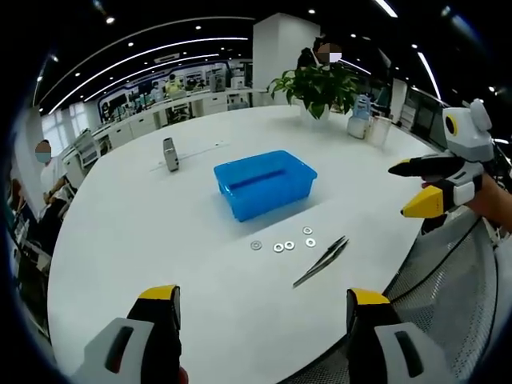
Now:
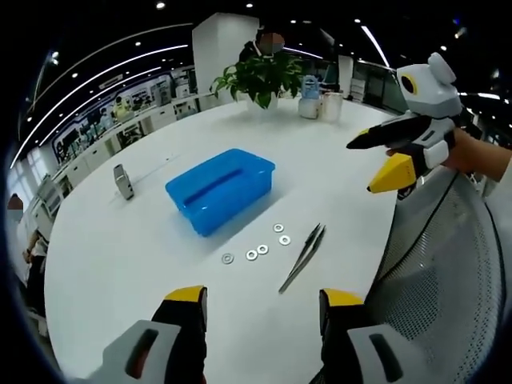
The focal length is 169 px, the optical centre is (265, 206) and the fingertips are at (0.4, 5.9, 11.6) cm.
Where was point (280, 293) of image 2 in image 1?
[294, 286]
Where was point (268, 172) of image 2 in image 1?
[309, 179]
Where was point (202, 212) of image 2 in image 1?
[244, 200]
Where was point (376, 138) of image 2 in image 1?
[414, 169]
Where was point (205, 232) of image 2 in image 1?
[242, 218]
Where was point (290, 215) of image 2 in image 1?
[320, 222]
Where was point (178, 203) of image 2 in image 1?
[222, 187]
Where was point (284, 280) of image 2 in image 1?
[300, 276]
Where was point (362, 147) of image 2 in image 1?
[402, 174]
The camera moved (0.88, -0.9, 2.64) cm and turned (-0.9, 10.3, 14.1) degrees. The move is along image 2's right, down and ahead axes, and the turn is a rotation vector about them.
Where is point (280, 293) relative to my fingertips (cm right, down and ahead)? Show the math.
Same point in image 1: (294, 286)
Lens distortion: too large to triangulate
Estimated depth ≈ 18.3 cm
Right of the camera ≈ 1.8 cm
Down from the camera ≈ 10.4 cm
From the fingertips = (right, down, depth) - fingertips = (1.8, 10.4, 18.3) - (0.4, 5.9, 11.6) = (1.4, 4.5, 6.7) cm
Between the fingers? no
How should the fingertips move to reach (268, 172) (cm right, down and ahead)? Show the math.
Same point in image 1: (309, 179)
Lens distortion: small
With the camera's turn undone = (309, 179) rotated by (0.9, -10.3, -14.1) degrees = (270, 171)
Disparity in x = 270 - 268 = 2 px, too small to triangulate
Estimated depth ≈ 28.0 cm
Right of the camera = (x - centre x) × depth / focal length = (268 - 265) × 28.0 / 169 = 0.5 cm
Down from the camera = (y - centre y) × depth / focal length = (172 - 206) × 28.0 / 169 = -5.6 cm
From the fingertips = (right, down, depth) - fingertips = (0.5, -5.6, 28.0) - (0.4, 5.9, 11.6) = (0.1, -11.5, 16.4) cm
Between the fingers? no
